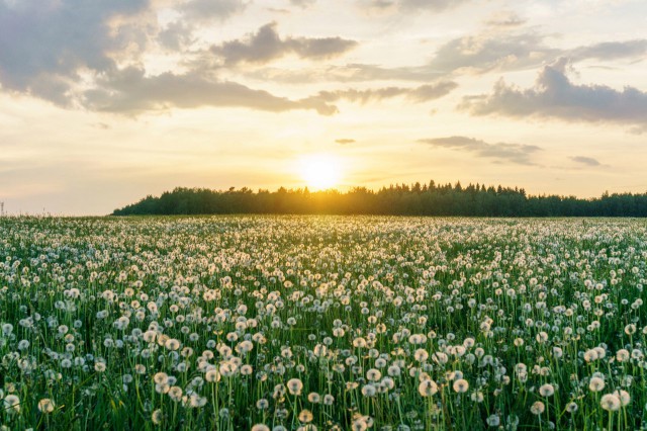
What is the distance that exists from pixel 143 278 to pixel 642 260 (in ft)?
32.2

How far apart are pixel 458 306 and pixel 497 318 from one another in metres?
0.54

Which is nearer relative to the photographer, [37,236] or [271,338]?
[271,338]

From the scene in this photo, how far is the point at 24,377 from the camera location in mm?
4082

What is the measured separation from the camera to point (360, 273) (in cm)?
1042

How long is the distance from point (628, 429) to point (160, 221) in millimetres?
29668

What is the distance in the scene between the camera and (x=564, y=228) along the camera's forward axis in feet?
78.6

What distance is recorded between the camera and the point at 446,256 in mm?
13102

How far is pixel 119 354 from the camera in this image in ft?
16.9

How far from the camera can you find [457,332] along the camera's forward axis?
607 cm

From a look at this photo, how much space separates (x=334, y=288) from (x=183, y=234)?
1358cm

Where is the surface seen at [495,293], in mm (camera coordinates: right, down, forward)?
(2587, 1176, 8094)

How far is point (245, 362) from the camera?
502cm

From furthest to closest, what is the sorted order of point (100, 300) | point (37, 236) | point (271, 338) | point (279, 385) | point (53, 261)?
point (37, 236), point (53, 261), point (100, 300), point (271, 338), point (279, 385)

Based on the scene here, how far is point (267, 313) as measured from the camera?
5938 mm

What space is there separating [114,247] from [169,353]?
10637mm

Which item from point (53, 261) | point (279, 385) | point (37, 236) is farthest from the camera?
point (37, 236)

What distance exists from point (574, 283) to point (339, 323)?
508 cm

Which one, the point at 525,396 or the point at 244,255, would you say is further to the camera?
the point at 244,255

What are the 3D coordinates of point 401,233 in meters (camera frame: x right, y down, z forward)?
(3.00, 0.68, 20.67)

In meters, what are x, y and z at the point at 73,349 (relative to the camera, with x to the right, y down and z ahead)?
(-2.14, 1.15, 4.61)

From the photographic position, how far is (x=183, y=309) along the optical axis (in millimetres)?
6672

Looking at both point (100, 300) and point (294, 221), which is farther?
point (294, 221)
